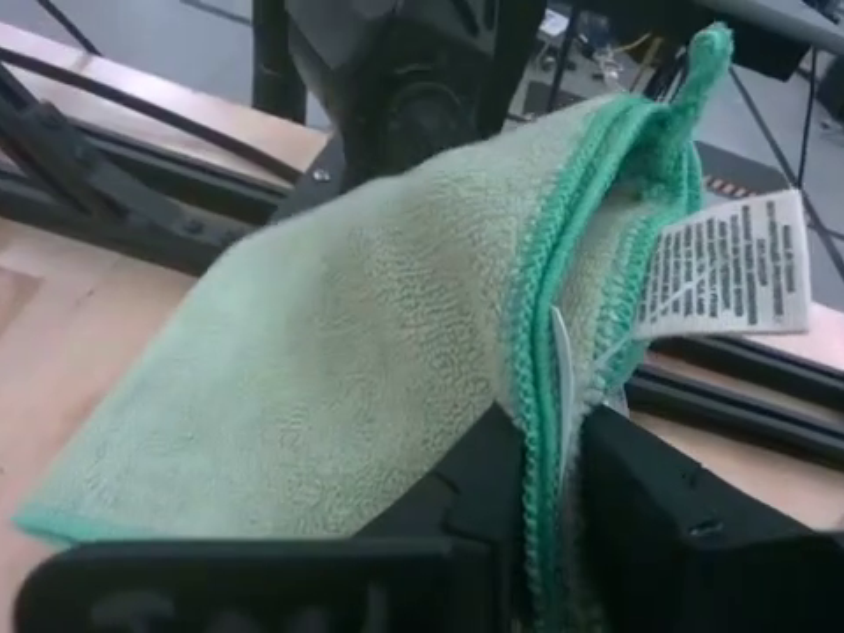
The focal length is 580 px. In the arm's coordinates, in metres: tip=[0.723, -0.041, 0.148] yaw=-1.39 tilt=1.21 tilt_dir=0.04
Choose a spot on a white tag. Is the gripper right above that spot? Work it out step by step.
White tag: pixel (727, 262)
Going straight down, the gripper lands at: (548, 417)
Error right in the image ≈ 0.020 m
Error up in the image ≈ 0.015 m
Image right, in the arm's axes = (cos(yaw), sin(yaw)) = (cos(-1.39), sin(-1.39)) = (0.180, -0.984)
Image up, in the arm's axes = (-sin(yaw), cos(yaw)) = (0.984, 0.180)
Move = error right * image right + error up * image up = 0.020 * (0.180, -0.984) + 0.015 * (0.984, 0.180) = (0.018, -0.017) m
Goal = tip + move = (0.723, -0.041) + (0.018, -0.017) = (0.741, -0.058) m
Length of the move = sqrt(0.018^2 + (-0.017)^2) = 0.025 m
Lined up (within 0.02 m)? 0.025 >= 0.02, so no
